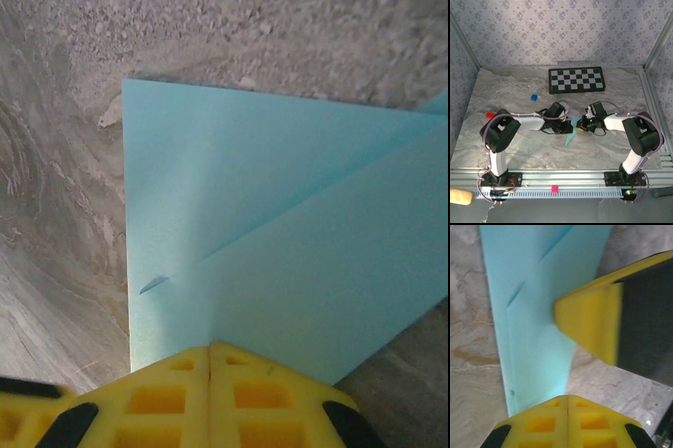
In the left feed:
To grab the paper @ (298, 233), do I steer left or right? Right
